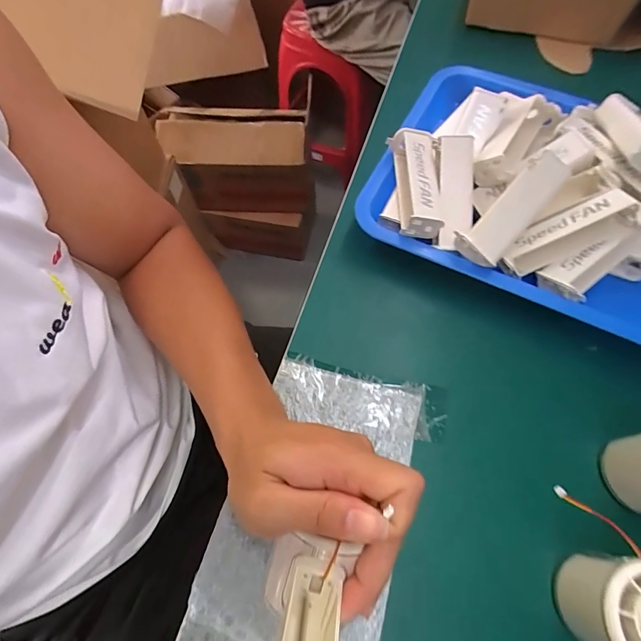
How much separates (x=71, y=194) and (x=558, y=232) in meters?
0.361

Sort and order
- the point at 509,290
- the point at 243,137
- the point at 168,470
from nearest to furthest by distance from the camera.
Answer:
the point at 509,290 → the point at 168,470 → the point at 243,137

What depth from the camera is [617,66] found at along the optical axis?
47.4 cm

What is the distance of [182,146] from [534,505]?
106.2cm

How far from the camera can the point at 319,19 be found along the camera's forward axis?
0.886m

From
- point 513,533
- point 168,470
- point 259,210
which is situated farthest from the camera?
point 259,210

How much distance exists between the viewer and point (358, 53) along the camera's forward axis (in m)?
0.930

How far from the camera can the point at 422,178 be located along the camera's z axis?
339 mm

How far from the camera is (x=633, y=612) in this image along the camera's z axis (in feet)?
0.653

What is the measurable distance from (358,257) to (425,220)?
2.86 inches

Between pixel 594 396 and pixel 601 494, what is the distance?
0.238ft

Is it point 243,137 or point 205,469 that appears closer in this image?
point 205,469

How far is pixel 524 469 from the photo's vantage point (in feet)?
0.950

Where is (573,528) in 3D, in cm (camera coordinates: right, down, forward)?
(18.1, 14.8, 27.1)

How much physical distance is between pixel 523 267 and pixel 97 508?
1.311 feet

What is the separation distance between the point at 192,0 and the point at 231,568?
60.86 inches

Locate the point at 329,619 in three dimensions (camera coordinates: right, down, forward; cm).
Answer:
(0.4, 14.9, 18.9)

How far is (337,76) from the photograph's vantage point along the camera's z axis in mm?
1031

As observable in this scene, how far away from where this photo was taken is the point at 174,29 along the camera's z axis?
105.4 centimetres

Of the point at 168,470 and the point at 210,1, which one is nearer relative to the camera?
the point at 168,470

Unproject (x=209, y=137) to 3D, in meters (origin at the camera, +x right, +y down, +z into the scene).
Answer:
(-0.288, -0.474, 0.979)

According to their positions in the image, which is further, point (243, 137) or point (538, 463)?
point (243, 137)

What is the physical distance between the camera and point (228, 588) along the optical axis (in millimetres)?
251
